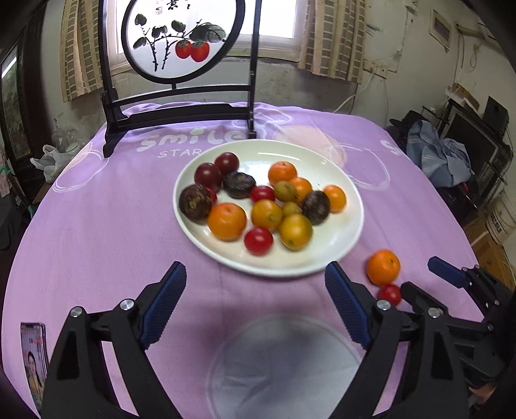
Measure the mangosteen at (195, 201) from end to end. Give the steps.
True size ≈ 4.2 cm
Edge pixels: (188, 218), (204, 185)
Size in pixels = √((204 - 188)² + (218 - 185)²) = 37 px
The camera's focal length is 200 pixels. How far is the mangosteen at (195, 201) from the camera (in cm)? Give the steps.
Depth = focal length × true size / size in pixels = 200 × 4.2 / 37 = 22.7 cm
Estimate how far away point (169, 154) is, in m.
0.34
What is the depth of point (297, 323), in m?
0.17
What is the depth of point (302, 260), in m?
0.21
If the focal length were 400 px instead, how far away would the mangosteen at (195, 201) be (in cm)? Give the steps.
Depth = focal length × true size / size in pixels = 400 × 4.2 / 37 = 45.4 cm
